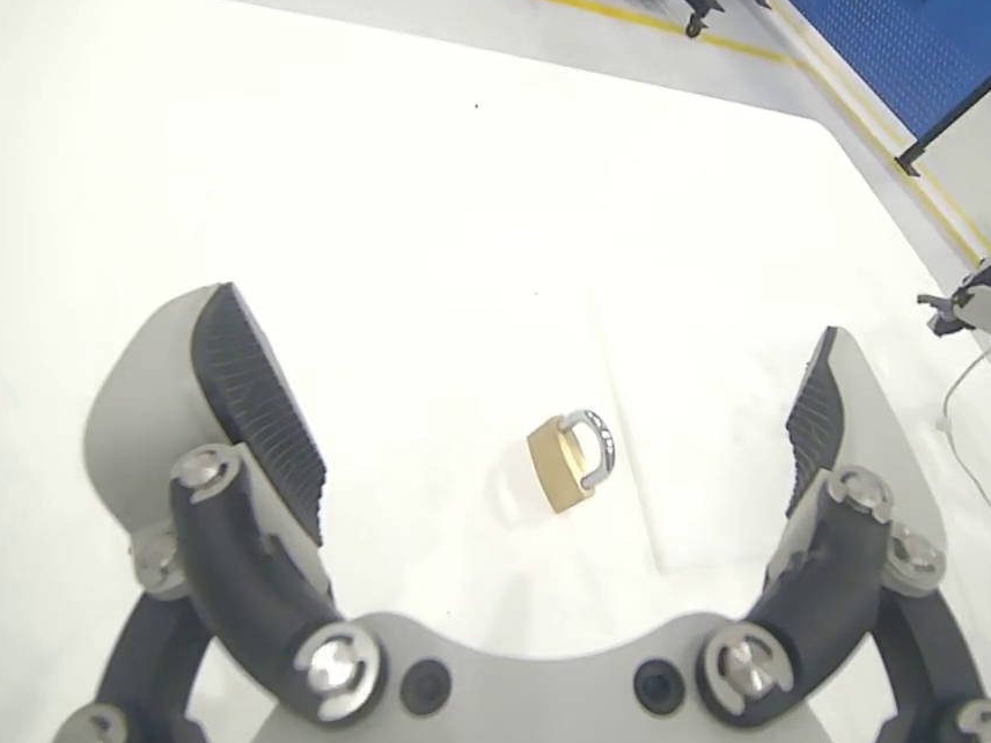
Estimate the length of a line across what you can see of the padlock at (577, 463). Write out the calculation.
Real size ≈ 4.4 cm
Edges: (553, 416), (593, 494)
Size in the image = √((593 - 553)² + (494 - 416)²) = 88 px
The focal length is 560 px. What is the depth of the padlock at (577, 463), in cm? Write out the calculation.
Distance = focal length × real size / size in the image = 560 × 4.4 / 88 = 28.0 cm
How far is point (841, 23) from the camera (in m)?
3.166
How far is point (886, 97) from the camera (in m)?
3.042
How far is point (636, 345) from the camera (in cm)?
38.9
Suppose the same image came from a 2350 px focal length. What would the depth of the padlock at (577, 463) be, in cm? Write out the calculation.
Distance = focal length × real size / size in the image = 2350 × 4.4 / 88 = 117.5 cm
